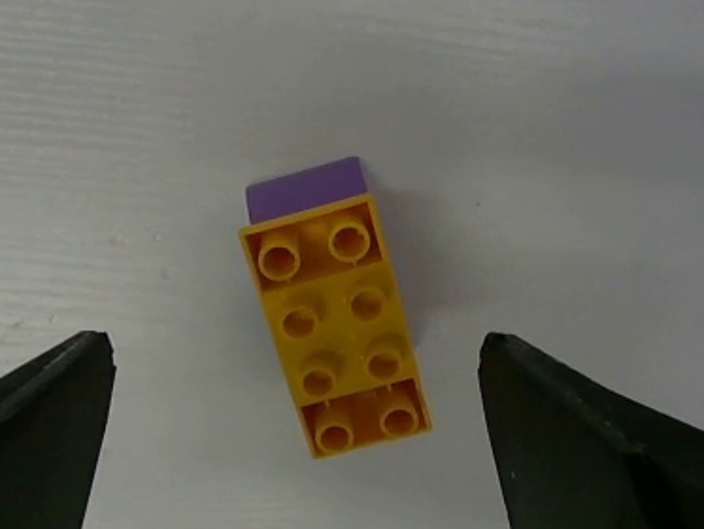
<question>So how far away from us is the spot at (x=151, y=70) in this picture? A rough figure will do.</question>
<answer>I'd estimate 19 centimetres.</answer>
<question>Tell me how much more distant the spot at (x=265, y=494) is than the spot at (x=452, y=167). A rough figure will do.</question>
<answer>4 centimetres more distance.</answer>
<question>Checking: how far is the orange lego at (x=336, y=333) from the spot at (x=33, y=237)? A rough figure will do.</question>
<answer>They're about 9 centimetres apart.</answer>
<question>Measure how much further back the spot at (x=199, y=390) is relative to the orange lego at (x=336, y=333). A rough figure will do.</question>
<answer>The spot at (x=199, y=390) is 5 centimetres farther back.</answer>
